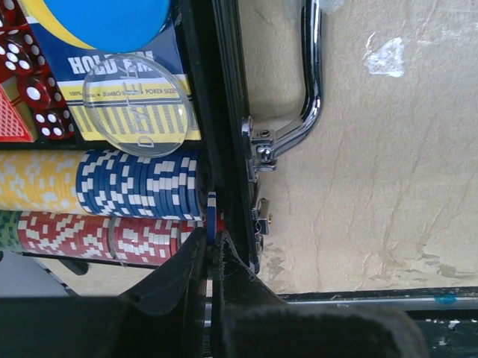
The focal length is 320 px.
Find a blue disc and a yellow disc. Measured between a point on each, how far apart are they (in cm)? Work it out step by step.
Blue disc: at (116, 25), depth ≈ 11.3 cm
Yellow disc: at (25, 178), depth ≈ 17.5 cm
Gap in the image plane ≈ 9.0 cm
Depth gap = 17.5 - 11.3 = 6.2 cm
Straight-line distance = √(gap in the image plane² + depth gap²) = √(9.0² + 6.2²) = 10.9 cm
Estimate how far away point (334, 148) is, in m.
0.17
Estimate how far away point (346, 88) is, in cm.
15.2
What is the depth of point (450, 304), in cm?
24.2
